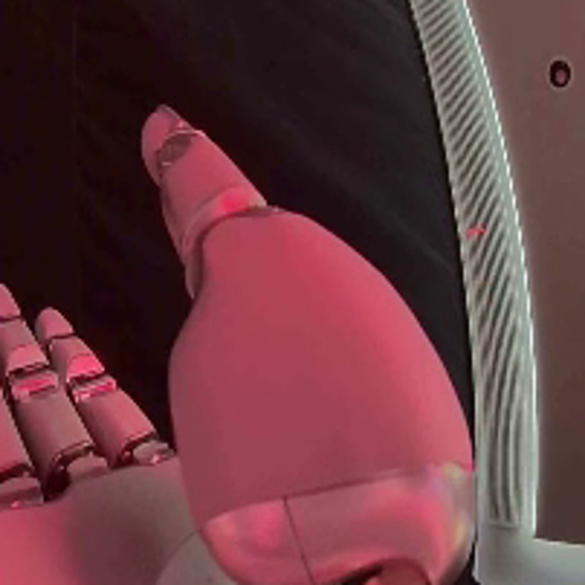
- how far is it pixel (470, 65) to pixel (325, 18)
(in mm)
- About 564 millimetres, straight-line.
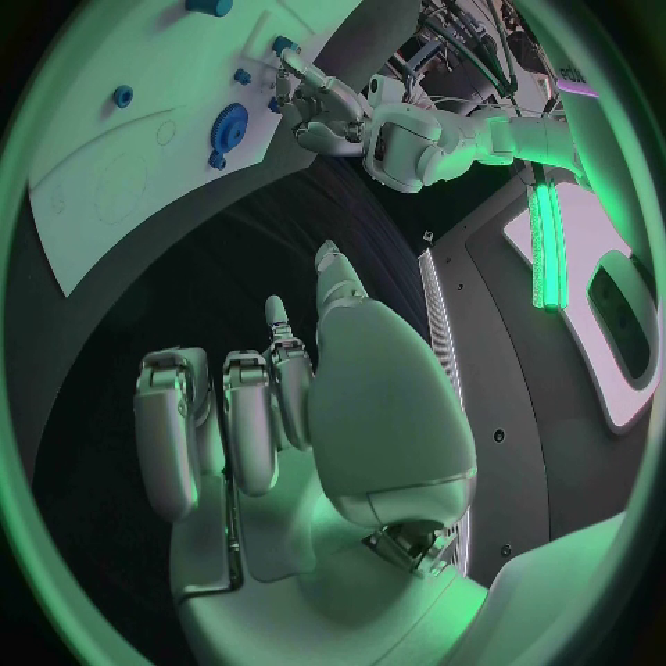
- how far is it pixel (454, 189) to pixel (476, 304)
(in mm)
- About 1675 millimetres, straight-line.
